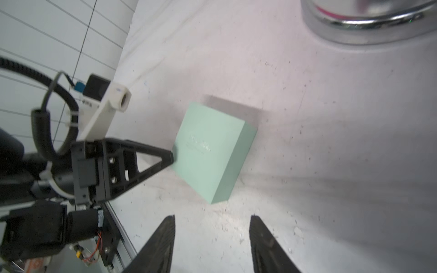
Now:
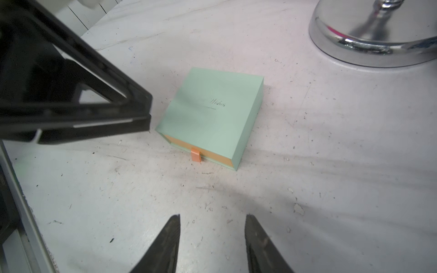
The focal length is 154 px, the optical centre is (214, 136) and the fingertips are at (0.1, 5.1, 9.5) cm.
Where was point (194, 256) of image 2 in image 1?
[220, 267]
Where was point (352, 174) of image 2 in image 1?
[353, 195]
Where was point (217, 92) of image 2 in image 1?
[206, 134]
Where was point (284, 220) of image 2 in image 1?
[285, 242]
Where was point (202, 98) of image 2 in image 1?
[196, 141]
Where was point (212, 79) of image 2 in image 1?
[202, 117]
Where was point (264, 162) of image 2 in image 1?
[264, 186]
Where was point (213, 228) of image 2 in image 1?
[230, 245]
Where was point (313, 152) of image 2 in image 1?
[310, 172]
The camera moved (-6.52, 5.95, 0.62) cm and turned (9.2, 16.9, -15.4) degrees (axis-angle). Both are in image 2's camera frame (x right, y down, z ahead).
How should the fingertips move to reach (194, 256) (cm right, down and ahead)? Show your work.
In image 1: (220, 267)
Lens distortion: small
Without the rotation = (220, 267) rotated by (-9.2, -16.9, 15.4) degrees = (122, 319)
Parallax in x = 122 - 194 = -72 px
Pixels from centre = 122 - 214 = -92 px
Depth = (focal length * move right - pixels from centre * move ahead) / parallax = (154 * (-6.52) - (-92) * 0.62) / (-72) = (-1004.08 - (-57.04)) / (-72) = -947.04 / (-72) = 13.2 cm
Right of the camera: about -1.7 cm
Down from the camera: about 9.7 cm
From the fingertips = (right, down, depth) - fingertips = (-1.7, 9.7, 13.2) - (0.1, 5.1, 9.5) = (-1.8, 4.6, 3.7) cm
Between the fingers? no
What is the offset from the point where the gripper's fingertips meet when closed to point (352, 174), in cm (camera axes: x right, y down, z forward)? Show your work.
In image 1: (353, 195)
Lens distortion: small
Without the rotation = (353, 195) rotated by (-9.2, -16.9, 15.4) degrees = (274, 238)
Parallax in x = 274 - 352 = -78 px
Pixels from centre = 274 - 214 = 60 px
Depth = (focal length * move right - pixels from centre * move ahead) / parallax = (154 * (-6.52) - 60 * 0.62) / (-78) = (-1004.08 - 37.2) / (-78) = -1041.28 / (-78) = 13.3 cm
Right of the camera: about 12.1 cm
Down from the camera: about 3.1 cm
From the fingertips = (right, down, depth) - fingertips = (12.1, 3.1, 13.3) - (0.1, 5.1, 9.5) = (12.0, -2.0, 3.8) cm
Between the fingers? no
